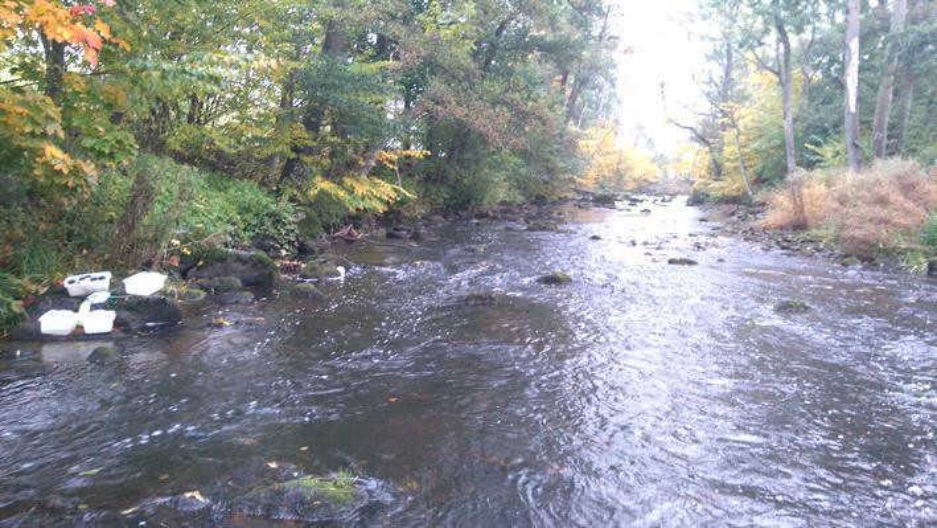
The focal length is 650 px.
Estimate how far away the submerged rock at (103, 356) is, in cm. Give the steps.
Endpoints: (87, 357), (119, 357)
Physical span ≈ 36.9 cm
Span in the image = 119 - 87 = 32 px
Depth = focal length × physical span / span in the image = 650 × 36.9 / 32 = 749.5 cm
